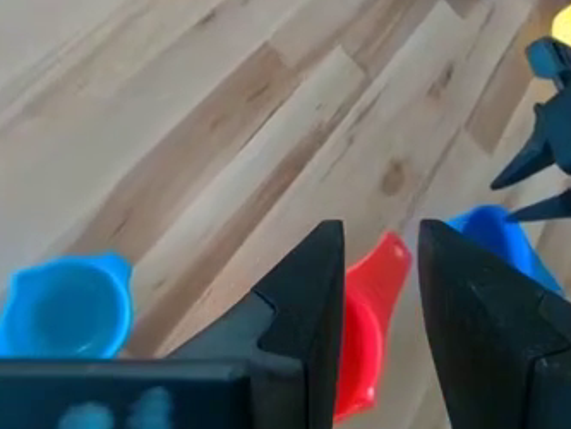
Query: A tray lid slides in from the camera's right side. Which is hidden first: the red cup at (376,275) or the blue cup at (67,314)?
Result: the red cup
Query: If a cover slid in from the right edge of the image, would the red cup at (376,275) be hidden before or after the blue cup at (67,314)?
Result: before
